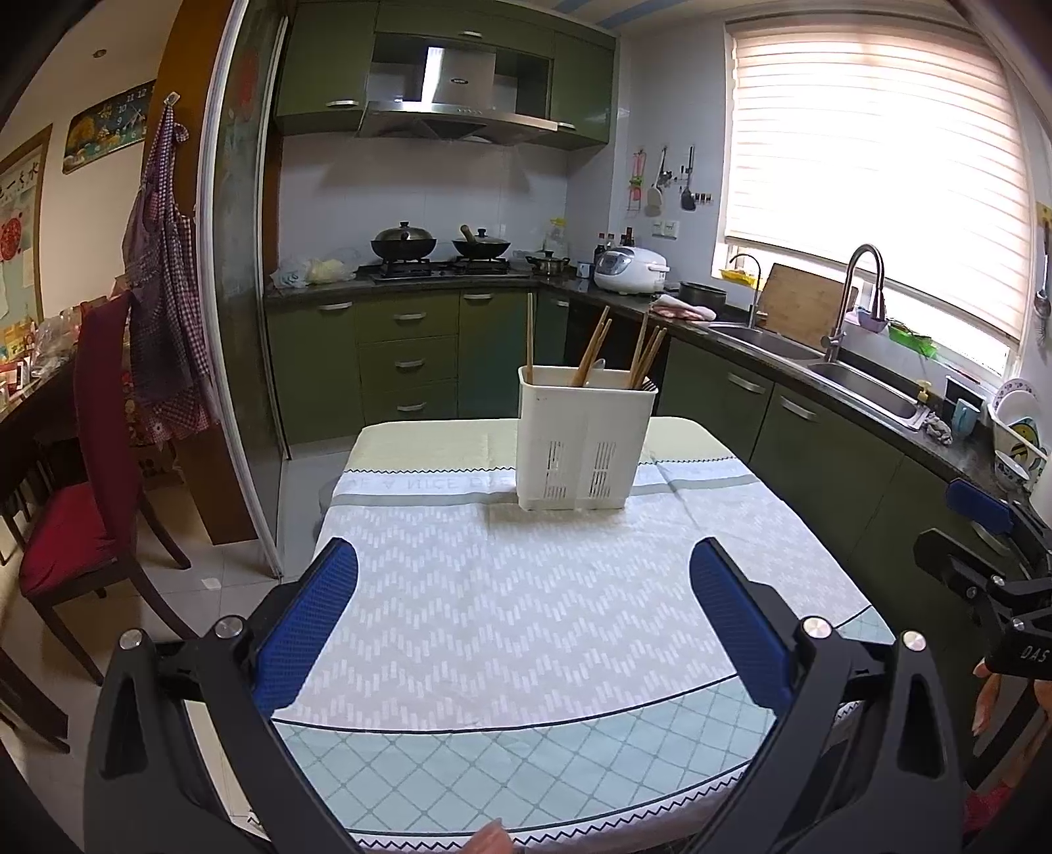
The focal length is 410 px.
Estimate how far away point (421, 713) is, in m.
0.240
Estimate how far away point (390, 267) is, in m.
1.761
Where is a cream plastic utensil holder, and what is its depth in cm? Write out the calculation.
Location: (578, 446)
Edge pixels: (517, 437), (643, 441)
Size in the image = √((643 − 517)² + (441 − 437)²) = 126 px
Actual size ≈ 13.9 cm
Distance from the camera = focal length × actual size / size in the image = 410 × 13.9 / 126 = 45.2 cm
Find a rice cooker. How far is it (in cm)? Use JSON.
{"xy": [626, 268], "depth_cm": 155.8}
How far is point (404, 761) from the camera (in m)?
0.202
